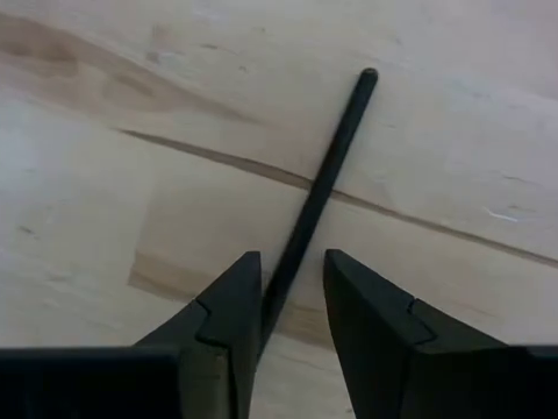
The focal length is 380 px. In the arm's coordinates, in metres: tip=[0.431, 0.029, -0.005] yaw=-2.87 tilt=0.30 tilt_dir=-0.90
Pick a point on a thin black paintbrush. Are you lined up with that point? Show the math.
Thin black paintbrush: at (319, 191)
Going straight down, the gripper lands at: (301, 273)
Gap right in the picture: about 0.005 m
Gap up in the picture: about 0.023 m
Picture right, in the arm's axes = (cos(yaw), sin(yaw)) = (cos(-2.87), sin(-2.87)) = (-0.963, -0.268)
Picture up, in the arm's axes = (-sin(yaw), cos(yaw)) = (0.268, -0.963)
Move = gap right * picture right + gap up * picture up = 0.005 * (-0.963, -0.268) + 0.023 * (0.268, -0.963) = (0.001, -0.023) m
New position = tip + move = (0.431, 0.029) + (0.001, -0.023) = (0.432, 0.006) m
Length of the move = sqrt(0.001^2 + (-0.023)^2) = 0.023 m
Lined up (within 0.02 m)? 0.023 >= 0.02, so no
